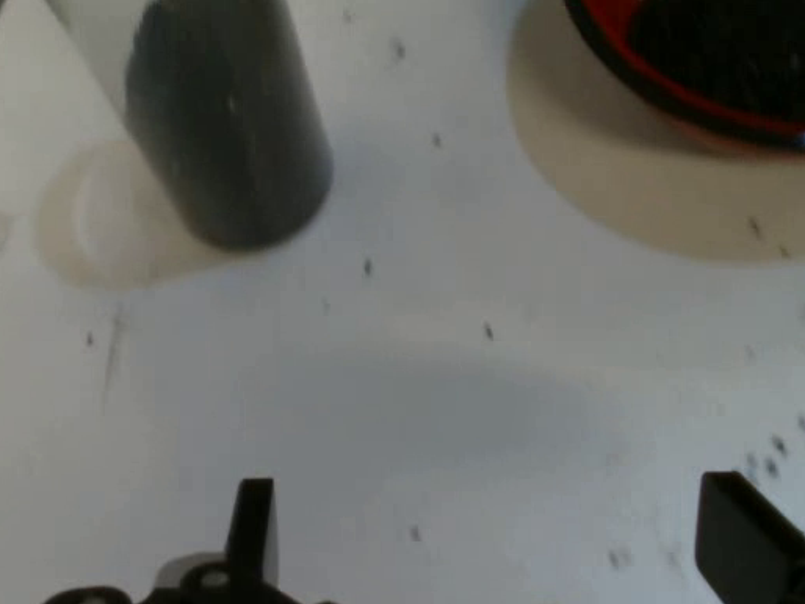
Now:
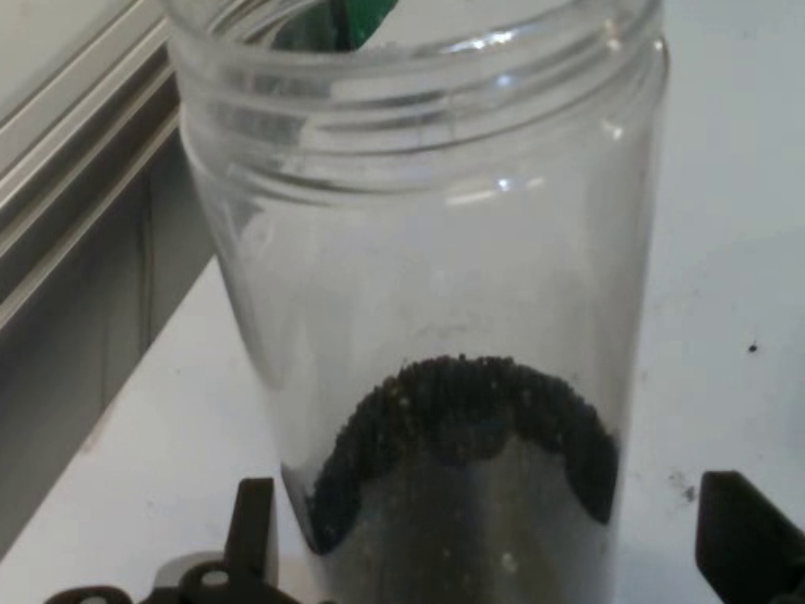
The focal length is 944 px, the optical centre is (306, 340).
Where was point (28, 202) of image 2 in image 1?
out of view
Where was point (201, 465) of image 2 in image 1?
[67, 78]
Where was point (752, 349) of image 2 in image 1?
out of view
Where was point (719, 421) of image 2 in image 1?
[429, 3]
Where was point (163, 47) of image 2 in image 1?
out of view
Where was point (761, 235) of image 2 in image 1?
out of view
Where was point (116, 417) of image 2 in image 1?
out of view
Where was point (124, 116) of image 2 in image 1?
out of view
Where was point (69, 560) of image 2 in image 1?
out of view
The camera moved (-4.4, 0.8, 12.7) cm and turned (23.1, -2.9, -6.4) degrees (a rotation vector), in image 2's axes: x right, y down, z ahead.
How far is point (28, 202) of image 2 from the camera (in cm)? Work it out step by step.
Match in image 1: out of view, so can't triangulate
Depth ≈ 47.2 cm
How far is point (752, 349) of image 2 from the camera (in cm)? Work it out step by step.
Match in image 1: out of view, so can't triangulate
Depth ≈ 29.9 cm
